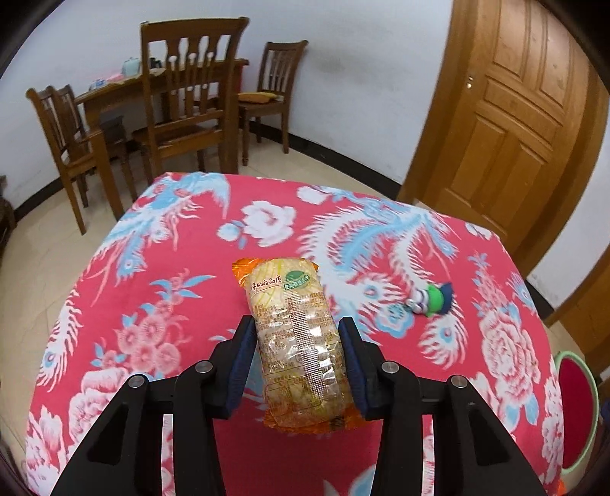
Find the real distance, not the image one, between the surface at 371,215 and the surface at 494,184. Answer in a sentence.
I get 1382 millimeters.
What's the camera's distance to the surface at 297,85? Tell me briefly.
1403 millimeters from the camera.
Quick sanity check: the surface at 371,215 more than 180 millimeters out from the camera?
yep
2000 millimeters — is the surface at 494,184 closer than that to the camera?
yep
